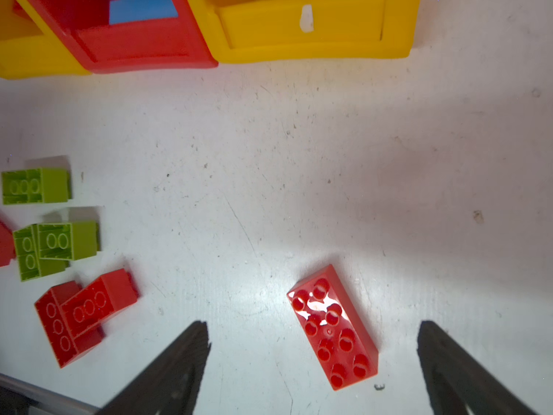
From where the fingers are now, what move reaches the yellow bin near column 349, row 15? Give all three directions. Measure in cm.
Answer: 2.2 to the right, then 10.7 up, then 8.8 forward
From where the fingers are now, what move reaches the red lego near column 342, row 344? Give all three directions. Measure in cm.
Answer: 2.1 to the right, then 5.9 down, then 3.5 forward
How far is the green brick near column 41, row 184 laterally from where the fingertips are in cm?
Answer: 24.7 to the left
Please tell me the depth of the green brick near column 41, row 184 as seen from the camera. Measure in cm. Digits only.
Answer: 22.8
